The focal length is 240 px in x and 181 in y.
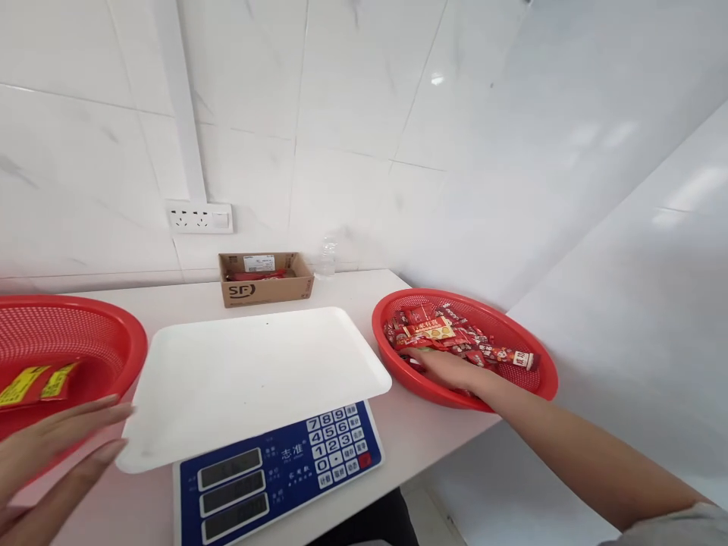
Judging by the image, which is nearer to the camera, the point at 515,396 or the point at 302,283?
the point at 515,396

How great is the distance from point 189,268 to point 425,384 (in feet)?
2.015

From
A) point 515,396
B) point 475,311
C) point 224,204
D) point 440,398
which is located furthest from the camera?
point 475,311

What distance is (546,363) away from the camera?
0.451m

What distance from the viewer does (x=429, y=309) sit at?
0.560m

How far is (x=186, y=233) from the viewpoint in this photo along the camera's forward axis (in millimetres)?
509

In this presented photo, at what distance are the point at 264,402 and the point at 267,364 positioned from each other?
6.3cm

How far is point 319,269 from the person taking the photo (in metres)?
0.747

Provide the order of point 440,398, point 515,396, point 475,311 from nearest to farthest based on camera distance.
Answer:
point 515,396 < point 440,398 < point 475,311

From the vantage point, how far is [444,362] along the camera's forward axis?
387 mm

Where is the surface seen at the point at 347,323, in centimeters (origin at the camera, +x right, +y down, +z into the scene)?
(-3.1, 12.4, 43.9)

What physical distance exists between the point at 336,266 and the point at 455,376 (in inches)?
20.07

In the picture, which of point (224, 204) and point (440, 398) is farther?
point (224, 204)

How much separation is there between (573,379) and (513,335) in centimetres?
12.8

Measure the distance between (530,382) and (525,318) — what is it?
16.5 cm

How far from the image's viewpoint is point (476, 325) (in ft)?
1.947

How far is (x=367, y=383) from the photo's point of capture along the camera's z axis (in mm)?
333

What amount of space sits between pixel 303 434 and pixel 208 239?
0.532 m

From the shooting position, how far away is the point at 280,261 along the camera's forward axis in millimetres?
675

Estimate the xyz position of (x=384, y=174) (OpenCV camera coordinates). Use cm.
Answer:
(5.3, -34.2, 63.3)

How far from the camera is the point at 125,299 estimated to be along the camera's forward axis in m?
0.895

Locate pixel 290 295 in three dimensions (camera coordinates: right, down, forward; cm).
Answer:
(-18.9, 7.8, 60.6)
